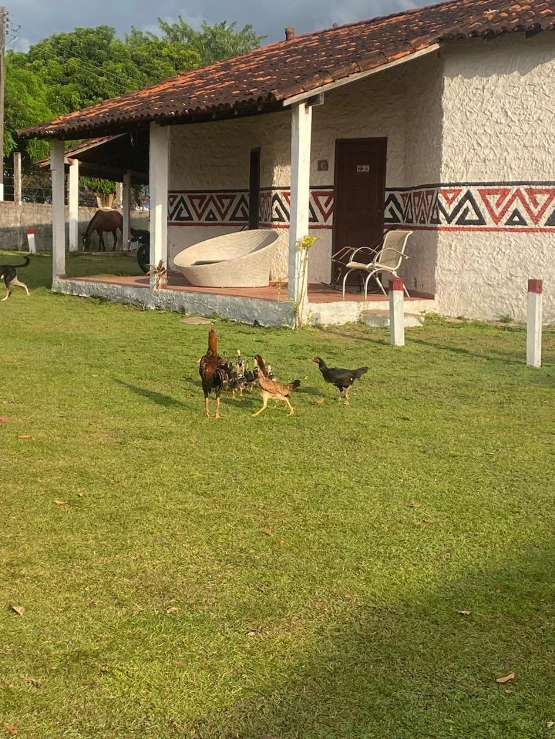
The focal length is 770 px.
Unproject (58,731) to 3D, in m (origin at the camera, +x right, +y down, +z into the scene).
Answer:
(-0.63, 1.04, 2.21)

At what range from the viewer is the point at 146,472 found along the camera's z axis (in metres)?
4.37

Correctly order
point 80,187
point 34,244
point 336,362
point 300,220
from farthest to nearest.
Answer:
point 80,187, point 34,244, point 300,220, point 336,362

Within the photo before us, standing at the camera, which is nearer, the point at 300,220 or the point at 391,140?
the point at 300,220

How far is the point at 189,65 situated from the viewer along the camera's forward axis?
49031mm

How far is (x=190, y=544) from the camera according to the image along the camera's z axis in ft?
11.4

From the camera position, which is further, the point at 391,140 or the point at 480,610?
the point at 391,140

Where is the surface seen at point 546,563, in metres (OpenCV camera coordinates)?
(1.17, 0.85, 3.36)

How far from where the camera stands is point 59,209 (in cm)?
1397

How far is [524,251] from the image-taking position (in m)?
10.9

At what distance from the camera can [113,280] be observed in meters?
13.6

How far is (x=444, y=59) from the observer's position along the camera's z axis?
11.0 meters

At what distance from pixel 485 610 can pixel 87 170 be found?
20923mm

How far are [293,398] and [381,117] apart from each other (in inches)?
309

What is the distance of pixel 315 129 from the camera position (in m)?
13.2

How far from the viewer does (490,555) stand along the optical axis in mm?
3441

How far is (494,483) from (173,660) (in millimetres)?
2431

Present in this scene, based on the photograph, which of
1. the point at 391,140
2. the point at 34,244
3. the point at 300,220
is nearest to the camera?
the point at 300,220

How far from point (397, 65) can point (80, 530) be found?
32.0ft

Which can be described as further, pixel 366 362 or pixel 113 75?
pixel 113 75

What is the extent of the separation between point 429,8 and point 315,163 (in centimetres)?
314

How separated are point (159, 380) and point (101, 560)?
369cm

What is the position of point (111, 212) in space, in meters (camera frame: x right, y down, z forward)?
(-5.27, -4.99, 24.38)
